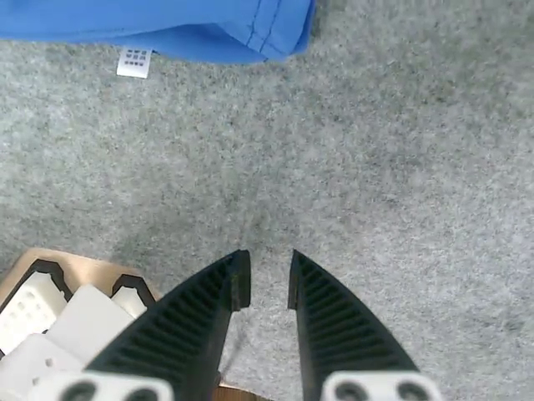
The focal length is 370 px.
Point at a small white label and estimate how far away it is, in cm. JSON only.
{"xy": [133, 59], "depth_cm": 19.2}
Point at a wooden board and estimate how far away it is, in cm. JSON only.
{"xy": [79, 269], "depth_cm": 24.9}
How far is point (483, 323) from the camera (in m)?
0.255
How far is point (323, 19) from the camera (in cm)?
18.6
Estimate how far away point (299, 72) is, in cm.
19.6
